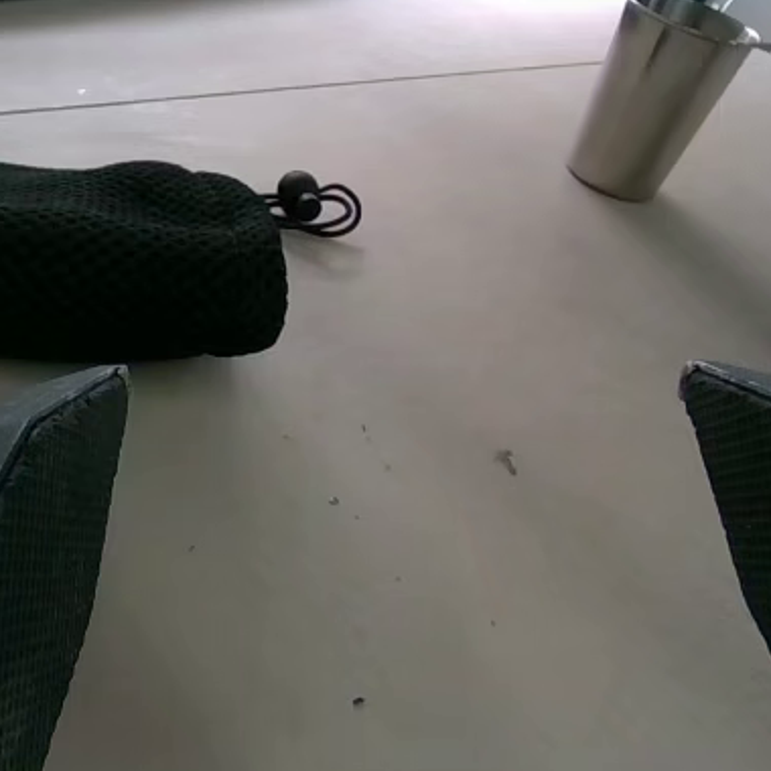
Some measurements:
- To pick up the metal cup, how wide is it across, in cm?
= 4.6
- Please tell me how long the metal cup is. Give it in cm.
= 8.8
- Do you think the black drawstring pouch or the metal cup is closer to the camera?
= black drawstring pouch
